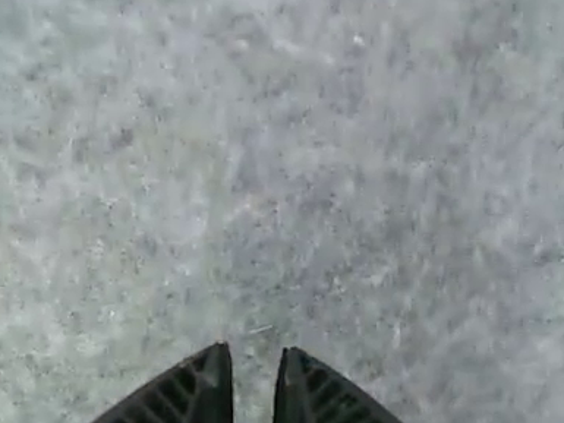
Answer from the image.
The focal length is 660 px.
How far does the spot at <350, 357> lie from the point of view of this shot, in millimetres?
around 150 millimetres
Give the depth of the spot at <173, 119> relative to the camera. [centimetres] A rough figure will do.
around 16 centimetres
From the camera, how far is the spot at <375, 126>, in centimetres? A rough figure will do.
around 16 centimetres
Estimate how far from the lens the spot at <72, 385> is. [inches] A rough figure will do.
around 6 inches
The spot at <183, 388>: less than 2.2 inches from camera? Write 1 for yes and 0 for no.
0
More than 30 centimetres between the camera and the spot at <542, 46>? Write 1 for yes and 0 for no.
0
